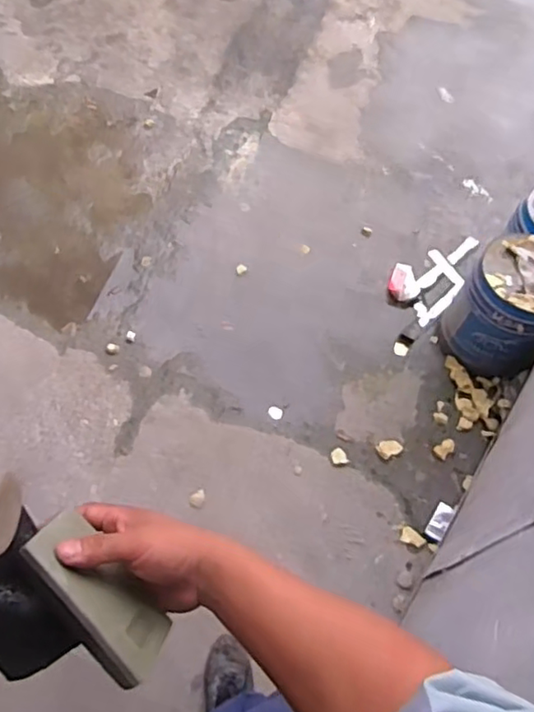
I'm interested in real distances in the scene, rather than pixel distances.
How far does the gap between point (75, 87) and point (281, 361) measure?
54.51 inches

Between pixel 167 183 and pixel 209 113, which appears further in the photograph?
pixel 209 113

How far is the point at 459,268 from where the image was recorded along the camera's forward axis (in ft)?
6.72

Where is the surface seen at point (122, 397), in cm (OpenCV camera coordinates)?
(-40.3, 11.6, 168.3)

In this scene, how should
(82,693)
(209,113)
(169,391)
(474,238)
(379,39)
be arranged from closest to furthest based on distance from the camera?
(82,693) < (169,391) < (474,238) < (209,113) < (379,39)

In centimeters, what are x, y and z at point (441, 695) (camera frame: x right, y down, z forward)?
(9.6, 18.7, 34.8)

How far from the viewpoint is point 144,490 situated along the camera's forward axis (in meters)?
1.50

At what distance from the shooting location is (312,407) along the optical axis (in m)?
1.75

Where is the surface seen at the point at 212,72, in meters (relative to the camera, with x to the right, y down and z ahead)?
(-0.219, -1.147, 2.394)

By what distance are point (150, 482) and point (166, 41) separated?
185.9 centimetres

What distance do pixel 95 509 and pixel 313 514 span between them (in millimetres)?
1097

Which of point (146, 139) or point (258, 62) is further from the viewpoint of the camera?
point (258, 62)

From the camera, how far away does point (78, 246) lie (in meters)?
1.93

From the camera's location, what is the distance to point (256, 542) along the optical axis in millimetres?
1479

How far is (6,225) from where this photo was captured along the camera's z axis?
1.96 meters

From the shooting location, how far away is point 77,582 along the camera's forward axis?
456 mm

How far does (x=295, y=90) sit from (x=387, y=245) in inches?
33.01

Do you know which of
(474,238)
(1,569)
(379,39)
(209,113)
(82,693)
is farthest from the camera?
(379,39)

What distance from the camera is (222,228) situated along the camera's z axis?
2.04m

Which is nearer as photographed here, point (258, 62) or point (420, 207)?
point (420, 207)

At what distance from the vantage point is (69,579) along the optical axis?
1.478 feet

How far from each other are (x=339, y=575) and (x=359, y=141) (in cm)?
155.7

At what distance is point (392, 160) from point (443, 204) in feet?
0.85
